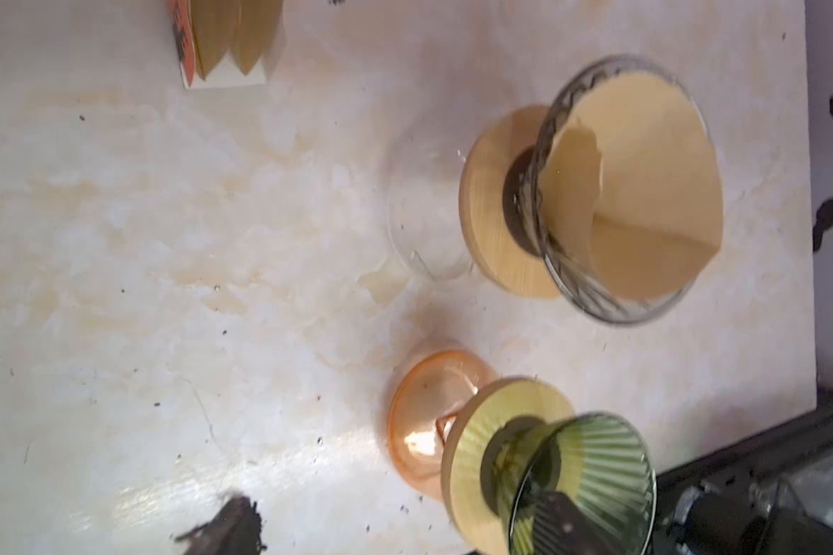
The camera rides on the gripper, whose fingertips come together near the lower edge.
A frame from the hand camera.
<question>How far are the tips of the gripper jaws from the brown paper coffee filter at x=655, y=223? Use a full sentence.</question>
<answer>Measured at the fingertips, my distance to the brown paper coffee filter at x=655, y=223 is 20.7 centimetres.</answer>
